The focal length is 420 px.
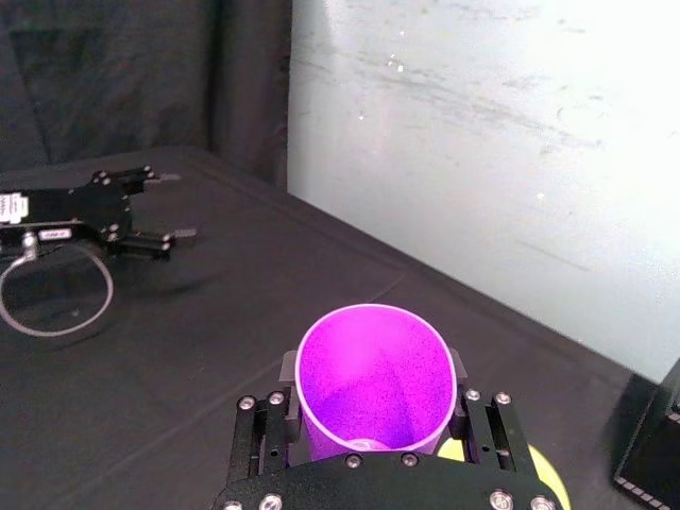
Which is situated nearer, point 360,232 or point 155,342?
point 155,342

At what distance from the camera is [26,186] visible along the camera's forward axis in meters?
0.631

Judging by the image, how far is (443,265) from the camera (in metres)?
0.852

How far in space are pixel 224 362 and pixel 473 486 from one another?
11.75 inches

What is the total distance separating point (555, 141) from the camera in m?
0.629

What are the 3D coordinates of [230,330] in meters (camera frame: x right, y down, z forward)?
(-0.112, 0.068, 0.410)

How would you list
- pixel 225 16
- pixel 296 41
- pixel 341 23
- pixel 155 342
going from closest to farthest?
1. pixel 155 342
2. pixel 225 16
3. pixel 341 23
4. pixel 296 41

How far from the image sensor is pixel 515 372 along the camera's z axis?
0.396 metres

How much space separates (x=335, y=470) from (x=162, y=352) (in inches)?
12.07

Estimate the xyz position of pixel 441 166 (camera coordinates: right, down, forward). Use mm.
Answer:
(182, -179, 783)

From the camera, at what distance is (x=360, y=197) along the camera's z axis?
3.141ft

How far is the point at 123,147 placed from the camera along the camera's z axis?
78.1 centimetres

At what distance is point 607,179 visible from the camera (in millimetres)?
595

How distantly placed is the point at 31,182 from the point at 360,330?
69.1 centimetres

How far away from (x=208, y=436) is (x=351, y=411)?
16.2 centimetres

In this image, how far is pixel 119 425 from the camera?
0.313 m

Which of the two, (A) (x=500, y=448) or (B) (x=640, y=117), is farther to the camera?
(B) (x=640, y=117)

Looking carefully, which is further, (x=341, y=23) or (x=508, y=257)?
(x=341, y=23)

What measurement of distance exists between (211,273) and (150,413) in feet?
0.637

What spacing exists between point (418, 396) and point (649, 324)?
60.5 cm

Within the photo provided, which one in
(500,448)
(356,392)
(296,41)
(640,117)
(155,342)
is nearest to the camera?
(500,448)

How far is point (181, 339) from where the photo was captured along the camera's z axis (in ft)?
1.295

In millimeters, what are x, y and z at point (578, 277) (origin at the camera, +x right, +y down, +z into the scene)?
(377, 26, 668)
